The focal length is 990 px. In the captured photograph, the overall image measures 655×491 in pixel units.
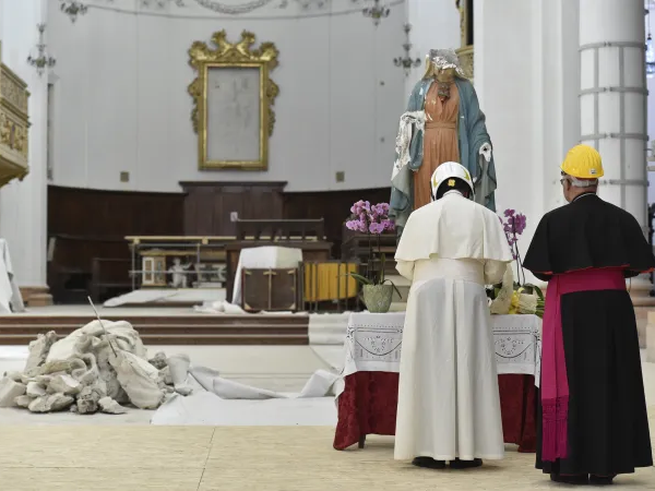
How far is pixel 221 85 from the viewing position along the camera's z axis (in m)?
25.7

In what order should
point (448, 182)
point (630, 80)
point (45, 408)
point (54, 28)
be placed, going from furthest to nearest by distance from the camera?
point (54, 28), point (630, 80), point (45, 408), point (448, 182)

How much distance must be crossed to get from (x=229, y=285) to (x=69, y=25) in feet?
33.4

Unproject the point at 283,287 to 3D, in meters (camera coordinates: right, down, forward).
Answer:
(-0.72, 0.68, 16.17)

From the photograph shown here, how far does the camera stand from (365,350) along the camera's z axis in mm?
5784

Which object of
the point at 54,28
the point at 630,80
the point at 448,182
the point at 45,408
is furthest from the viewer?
the point at 54,28

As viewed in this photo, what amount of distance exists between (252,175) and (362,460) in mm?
20606

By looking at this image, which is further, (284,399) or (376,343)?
(284,399)

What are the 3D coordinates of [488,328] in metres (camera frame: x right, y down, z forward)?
(0.84, 0.43, 5.17)

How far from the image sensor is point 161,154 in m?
25.5

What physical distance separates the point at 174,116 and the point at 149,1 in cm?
298

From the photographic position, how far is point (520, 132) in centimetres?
1398

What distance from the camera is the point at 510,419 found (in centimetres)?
583

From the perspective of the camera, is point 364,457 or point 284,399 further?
point 284,399

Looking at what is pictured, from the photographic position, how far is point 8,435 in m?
6.24

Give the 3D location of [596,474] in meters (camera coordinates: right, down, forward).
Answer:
(1.24, 1.05, 4.58)

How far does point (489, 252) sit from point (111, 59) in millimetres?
21426

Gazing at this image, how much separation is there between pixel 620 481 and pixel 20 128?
1703cm

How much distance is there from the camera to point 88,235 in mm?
24396

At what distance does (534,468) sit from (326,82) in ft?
68.5

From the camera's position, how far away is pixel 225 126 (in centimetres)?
2568

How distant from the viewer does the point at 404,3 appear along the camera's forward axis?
2397 centimetres

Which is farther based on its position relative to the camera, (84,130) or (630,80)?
(84,130)
